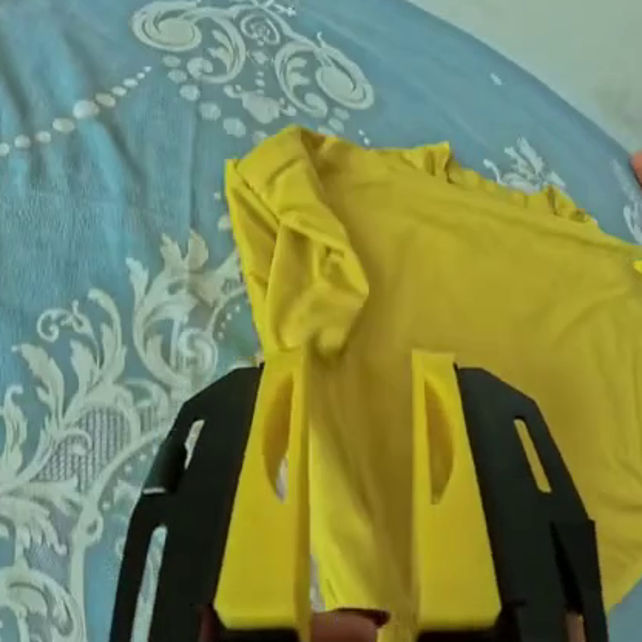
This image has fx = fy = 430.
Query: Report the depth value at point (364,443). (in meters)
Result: 0.240 m.
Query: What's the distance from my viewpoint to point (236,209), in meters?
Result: 0.272 m.
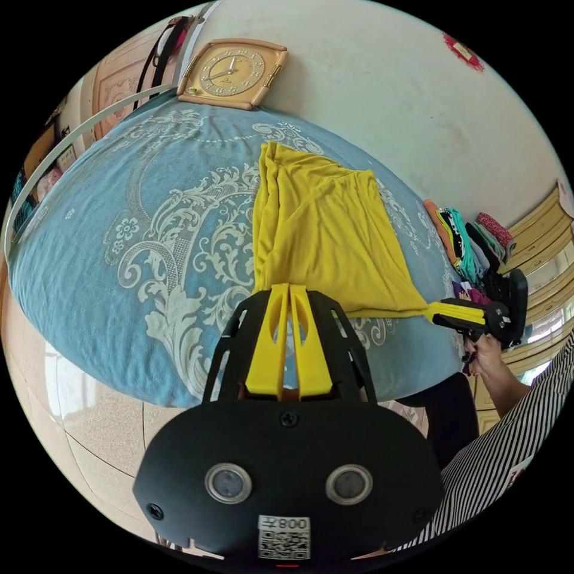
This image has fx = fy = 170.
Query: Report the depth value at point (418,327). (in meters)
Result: 0.321 m.
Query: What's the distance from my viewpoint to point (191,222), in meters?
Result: 0.207 m.
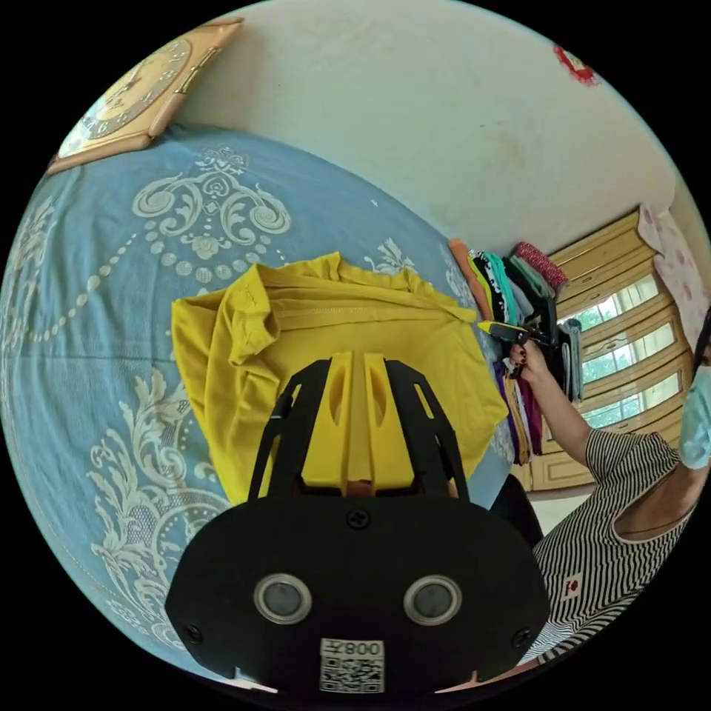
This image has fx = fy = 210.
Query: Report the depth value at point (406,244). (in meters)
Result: 0.512 m.
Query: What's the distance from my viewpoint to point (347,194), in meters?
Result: 0.412 m.
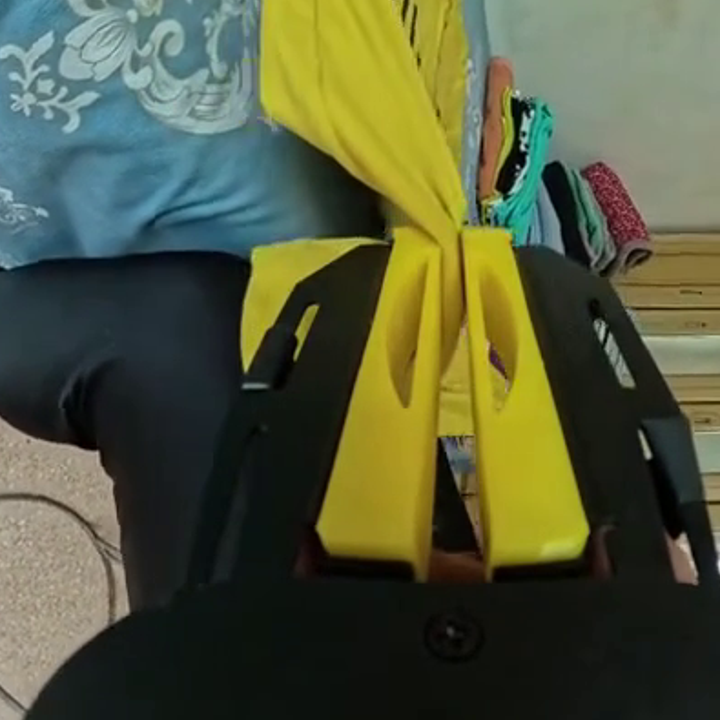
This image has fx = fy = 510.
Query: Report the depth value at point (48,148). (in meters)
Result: 0.245 m.
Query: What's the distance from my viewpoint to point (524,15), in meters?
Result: 1.098 m.
